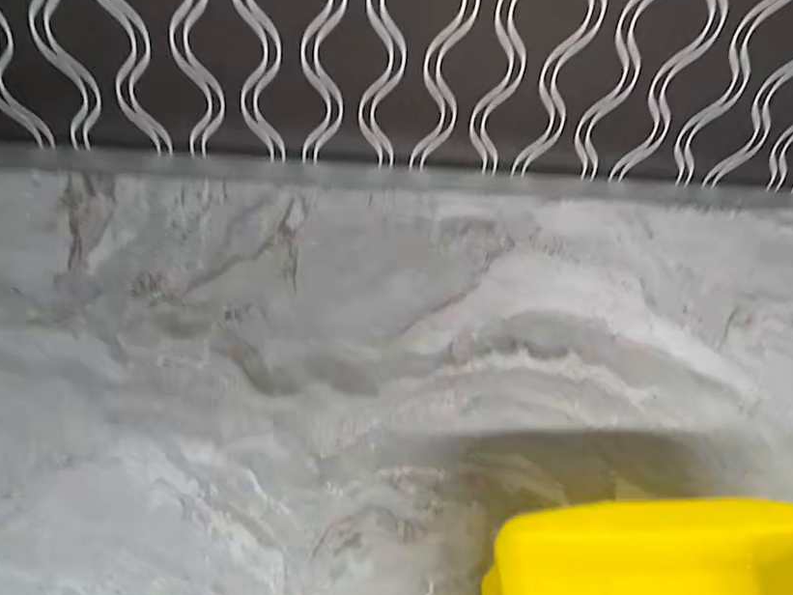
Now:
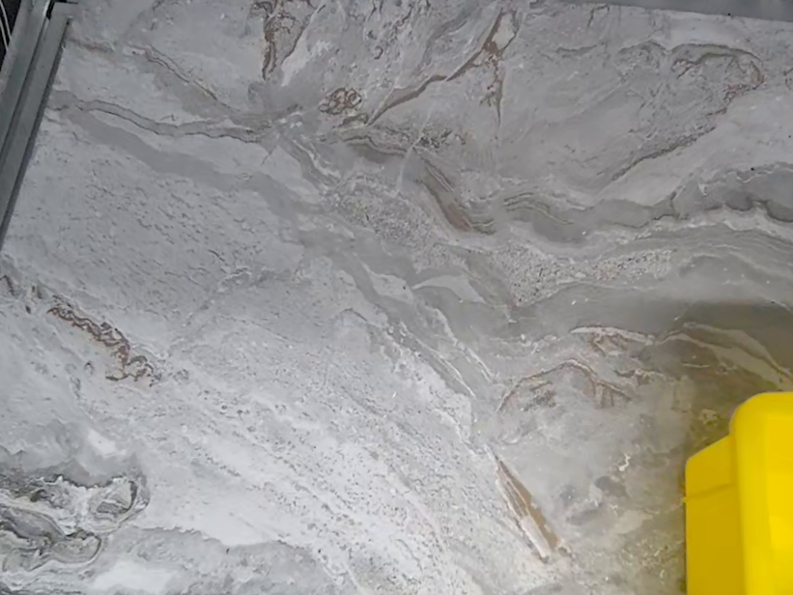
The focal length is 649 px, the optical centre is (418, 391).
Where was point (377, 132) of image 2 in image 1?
[182, 310]
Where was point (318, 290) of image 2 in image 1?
[126, 465]
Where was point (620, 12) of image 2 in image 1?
[394, 194]
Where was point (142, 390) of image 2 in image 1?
out of view
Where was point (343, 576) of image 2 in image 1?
out of view
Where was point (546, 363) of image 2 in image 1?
[351, 507]
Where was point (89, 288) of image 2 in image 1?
out of view
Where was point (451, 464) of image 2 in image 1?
out of view
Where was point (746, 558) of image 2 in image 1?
out of view
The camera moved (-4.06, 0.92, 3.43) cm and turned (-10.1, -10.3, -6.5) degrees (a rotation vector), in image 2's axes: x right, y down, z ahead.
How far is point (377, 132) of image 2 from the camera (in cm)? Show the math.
Match in image 1: (182, 310)
Lens distortion: small, but non-square pixels can throw off triangulation
Depth ≈ 37.8 cm
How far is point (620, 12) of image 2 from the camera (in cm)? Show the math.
Match in image 1: (394, 194)
Lens distortion: small, but non-square pixels can throw off triangulation
Depth ≈ 40.0 cm
